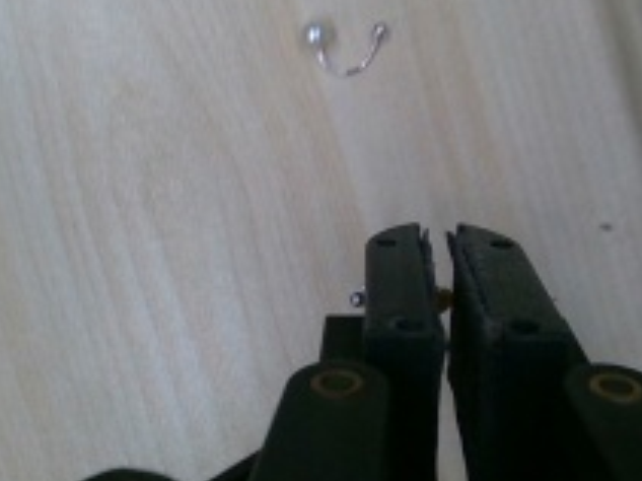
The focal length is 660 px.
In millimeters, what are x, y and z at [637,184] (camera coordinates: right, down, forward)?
(62, -11, 124)

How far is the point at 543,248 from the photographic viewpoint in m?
0.127

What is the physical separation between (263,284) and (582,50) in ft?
0.252

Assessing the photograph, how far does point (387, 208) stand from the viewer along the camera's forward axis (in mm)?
129

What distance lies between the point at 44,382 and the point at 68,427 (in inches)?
0.42

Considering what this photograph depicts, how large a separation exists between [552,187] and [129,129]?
83 mm

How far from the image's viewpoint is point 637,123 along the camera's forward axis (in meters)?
0.123

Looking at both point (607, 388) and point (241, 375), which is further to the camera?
point (241, 375)

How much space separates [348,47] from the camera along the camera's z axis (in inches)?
4.96

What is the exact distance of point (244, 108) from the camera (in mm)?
129

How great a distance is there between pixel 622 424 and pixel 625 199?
0.075 metres

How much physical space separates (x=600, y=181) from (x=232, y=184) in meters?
0.072

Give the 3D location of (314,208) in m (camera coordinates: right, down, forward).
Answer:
(-0.001, -0.006, 0.130)

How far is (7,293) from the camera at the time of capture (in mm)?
138

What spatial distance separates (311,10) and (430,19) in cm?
2.3

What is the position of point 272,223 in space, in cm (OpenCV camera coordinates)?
(-0.9, -0.3, 13.1)

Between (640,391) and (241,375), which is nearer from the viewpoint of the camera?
(640,391)

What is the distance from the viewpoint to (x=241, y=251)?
0.132 meters

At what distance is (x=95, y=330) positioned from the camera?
0.137 meters

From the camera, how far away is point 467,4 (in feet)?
0.405

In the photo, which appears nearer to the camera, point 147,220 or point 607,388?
point 607,388
